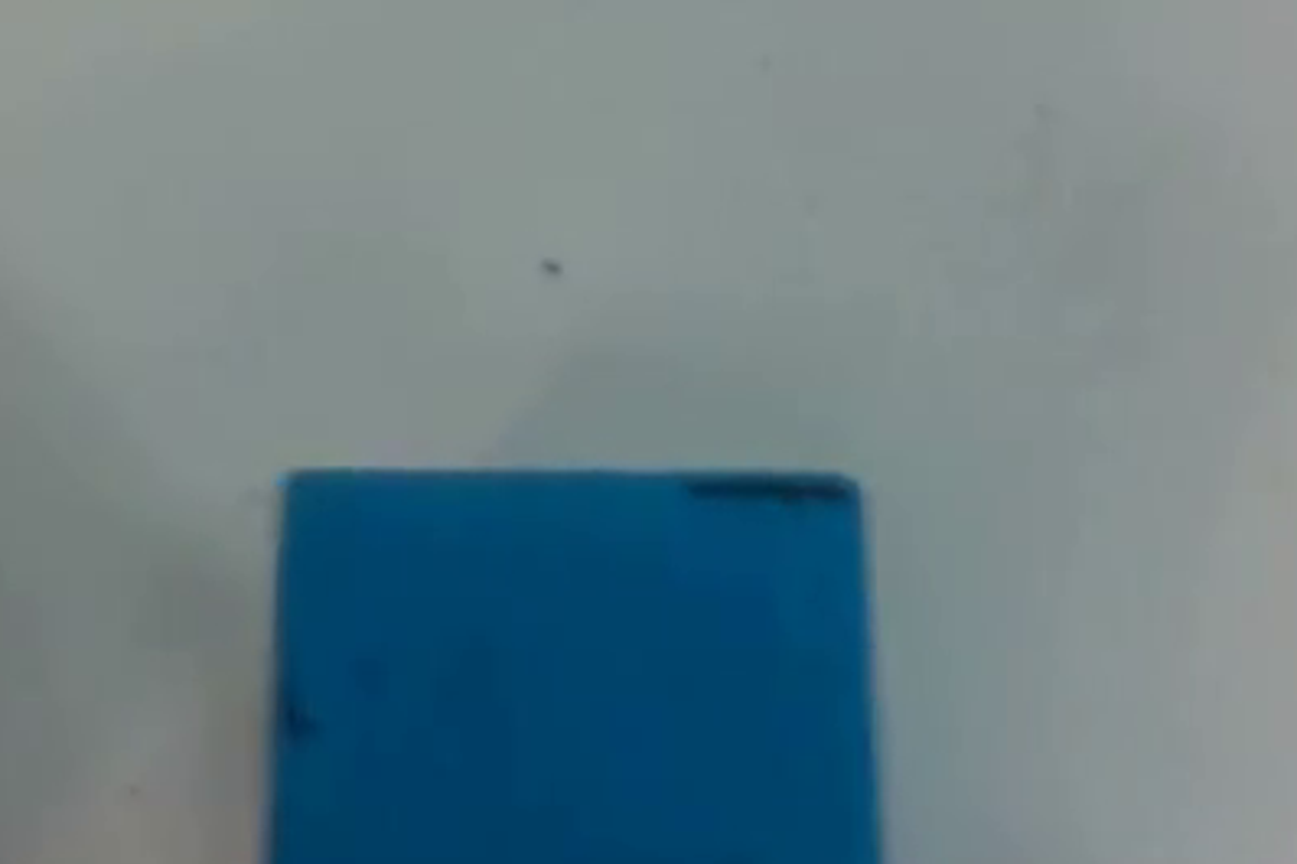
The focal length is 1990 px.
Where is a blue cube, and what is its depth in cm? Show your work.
Location: (575, 731)
Edges: (273, 787), (876, 791)
Size in the image = √((876 - 273)² + (791 - 787)²) = 603 px
Actual size ≈ 4.7 cm
Distance from the camera = focal length · actual size / size in the image = 1990 · 4.7 / 603 = 15.5 cm
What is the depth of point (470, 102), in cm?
22.9
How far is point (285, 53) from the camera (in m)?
0.232
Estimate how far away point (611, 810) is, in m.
0.155
